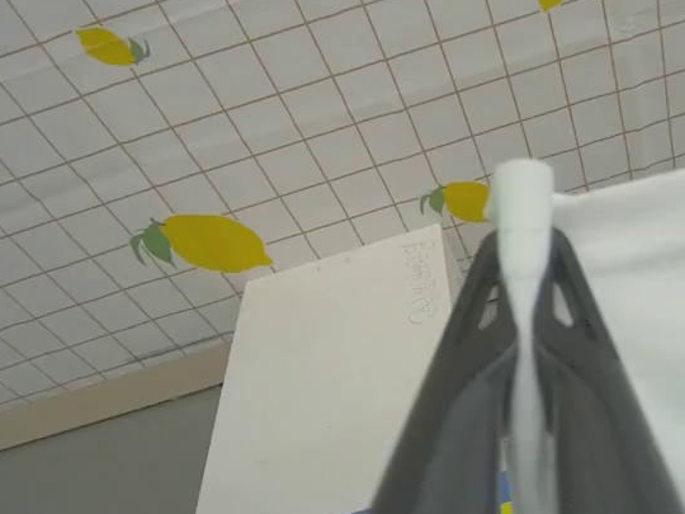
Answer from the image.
1. what depth is the spot at pixel (440, 293) at
A) 1407 millimetres
B) 913 millimetres
C) 592 millimetres
C) 592 millimetres
2. Looking at this photo, what's the depth of the spot at pixel (288, 131)?
A) 1006 millimetres
B) 213 millimetres
C) 600 millimetres
D) 357 millimetres
C) 600 millimetres
3. What distance separates the spot at pixel (613, 130) from the camera?
A) 3690 millimetres
B) 1996 millimetres
C) 584 millimetres
D) 1079 millimetres
C) 584 millimetres
4. the depth at the spot at pixel (558, 70)?
A) 1090 millimetres
B) 546 millimetres
C) 273 millimetres
D) 2177 millimetres
B) 546 millimetres
5. Estimate the distance that separates the spot at pixel (113, 98) and the spot at pixel (409, 329).
A) 1053 millimetres
B) 323 millimetres
C) 179 millimetres
D) 584 millimetres
B) 323 millimetres
